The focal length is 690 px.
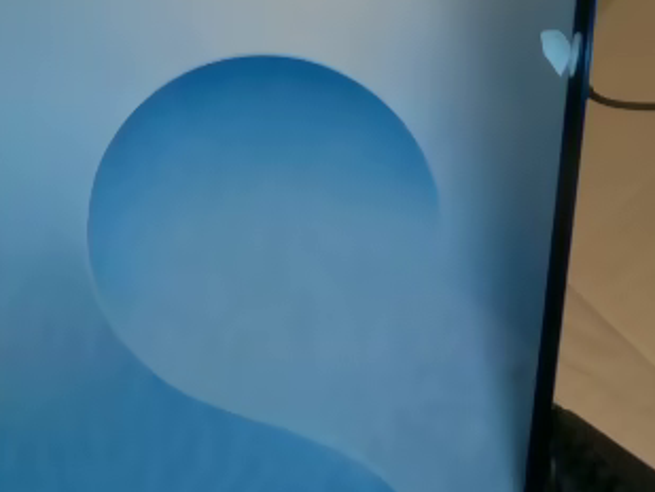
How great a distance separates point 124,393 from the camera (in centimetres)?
8.8

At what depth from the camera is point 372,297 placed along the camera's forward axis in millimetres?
87

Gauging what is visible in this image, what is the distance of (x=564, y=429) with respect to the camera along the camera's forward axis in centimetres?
9.0

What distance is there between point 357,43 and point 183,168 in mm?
26

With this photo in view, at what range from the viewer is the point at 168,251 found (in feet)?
0.278

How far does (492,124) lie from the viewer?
0.084 m

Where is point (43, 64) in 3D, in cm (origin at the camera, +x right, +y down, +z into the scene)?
(-3.4, -2.2, 7.8)

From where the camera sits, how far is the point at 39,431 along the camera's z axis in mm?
88

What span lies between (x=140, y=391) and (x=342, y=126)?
0.042 m

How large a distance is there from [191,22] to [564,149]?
0.047 meters

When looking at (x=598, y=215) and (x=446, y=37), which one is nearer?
(x=446, y=37)

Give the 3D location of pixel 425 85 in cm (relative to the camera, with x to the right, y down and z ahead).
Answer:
(1.1, -1.9, 8.3)

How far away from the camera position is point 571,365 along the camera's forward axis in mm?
818

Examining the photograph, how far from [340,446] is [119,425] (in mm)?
29

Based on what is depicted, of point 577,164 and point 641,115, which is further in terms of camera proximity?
point 641,115

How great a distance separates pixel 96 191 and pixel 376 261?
0.036 meters

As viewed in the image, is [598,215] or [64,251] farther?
[598,215]

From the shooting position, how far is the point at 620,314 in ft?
2.617

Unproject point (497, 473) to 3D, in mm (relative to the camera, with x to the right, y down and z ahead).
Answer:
(21, 29, 93)

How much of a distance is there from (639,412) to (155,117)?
0.820 m

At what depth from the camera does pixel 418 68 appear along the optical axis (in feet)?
0.270
